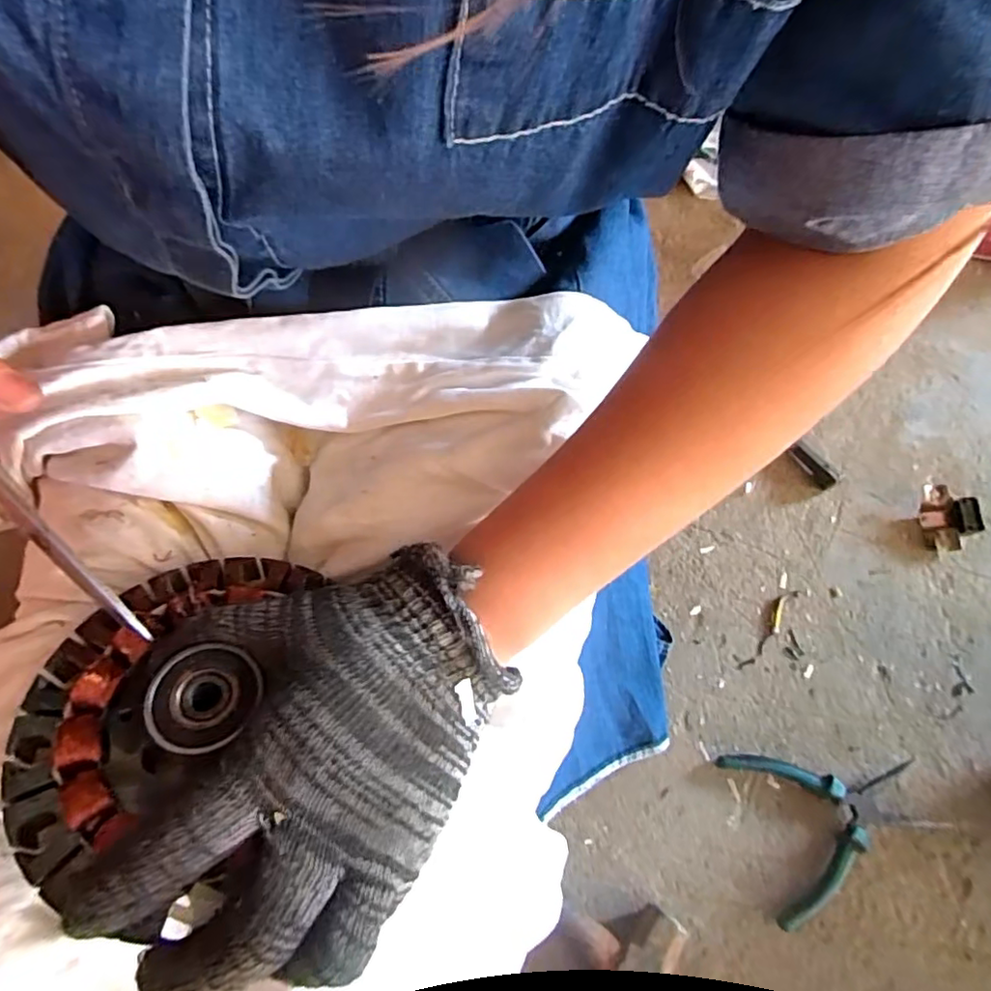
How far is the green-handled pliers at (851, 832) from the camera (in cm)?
51.4
